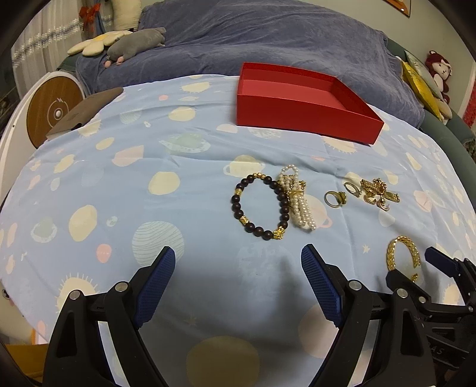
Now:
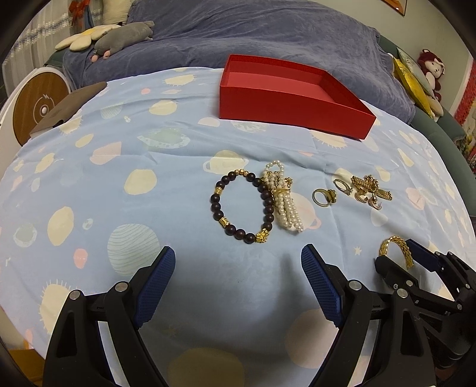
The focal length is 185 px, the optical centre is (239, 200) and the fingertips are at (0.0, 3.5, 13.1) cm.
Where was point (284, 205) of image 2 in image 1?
[298, 205]
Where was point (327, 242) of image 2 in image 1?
[337, 240]
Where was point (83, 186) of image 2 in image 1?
[106, 186]
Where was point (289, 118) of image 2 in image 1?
[302, 125]
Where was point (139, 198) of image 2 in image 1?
[163, 198]
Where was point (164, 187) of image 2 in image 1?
[187, 188]
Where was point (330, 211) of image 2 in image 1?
[341, 212]
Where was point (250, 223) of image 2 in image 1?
[267, 221]
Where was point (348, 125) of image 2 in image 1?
[357, 131]
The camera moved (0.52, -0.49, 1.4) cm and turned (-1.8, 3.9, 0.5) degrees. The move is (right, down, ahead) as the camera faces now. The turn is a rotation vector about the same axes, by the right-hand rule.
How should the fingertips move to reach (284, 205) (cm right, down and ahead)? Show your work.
Same point in image 1: (298, 205)
Lens distortion: small
With the camera's turn undone = (298, 205) rotated by (1.8, -3.9, -0.5) degrees = (284, 199)
Parallax in y = 199 - 205 = -6 px, too small to triangulate
Estimated depth ≈ 15.5 cm
Right of the camera = (x - centre x) × depth / focal length = (284 - 239) × 15.5 / 185 = 3.8 cm
Down from the camera = (y - centre y) × depth / focal length = (205 - 200) × 15.5 / 185 = 0.4 cm
Offset = (right, down, depth) - fingertips = (3.8, 0.4, 15.5) - (0.0, 3.5, 13.1) = (3.8, -3.1, 2.4) cm
Between the fingers? no
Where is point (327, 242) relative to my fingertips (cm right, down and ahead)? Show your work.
Same point in image 1: (337, 240)
Lens distortion: large, but it has little effect on this depth
With the camera's turn undone = (337, 240) rotated by (1.8, -3.9, -0.5) degrees = (321, 232)
Parallax in y = 232 - 242 = -10 px
Pixels from centre = 232 - 200 = 32 px
Depth = (focal length × move down - pixels from centre × move ahead) / parallax = (185 × (-0.49) - 32 × 1.4) / (-10) = (-90.65 - 44.8) / (-10) = -135.45 / (-10) = 13.5 cm
Right of the camera ≈ 7.2 cm
Down from the camera ≈ 3.5 cm
Offset = (right, down, depth) - fingertips = (7.2, 3.5, 13.5) - (0.0, 3.5, 13.1) = (7.2, 0.0, 0.4) cm
Between the fingers? no
